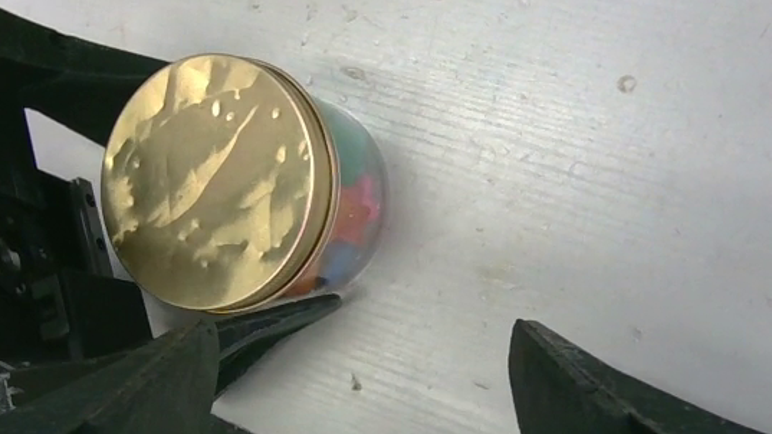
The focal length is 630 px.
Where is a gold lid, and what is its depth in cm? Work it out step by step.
Location: (219, 160)
Edge pixels: (201, 308), (237, 58)
Apparent size = sqrt((237 - 201)^2 + (308 - 58)^2) = 253 px
True size ≈ 7.9 cm
Distance = focal length * true size / apparent size = 630 * 7.9 / 253 = 19.7 cm
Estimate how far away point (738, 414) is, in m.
0.204
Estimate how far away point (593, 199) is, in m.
0.220
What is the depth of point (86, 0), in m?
0.297
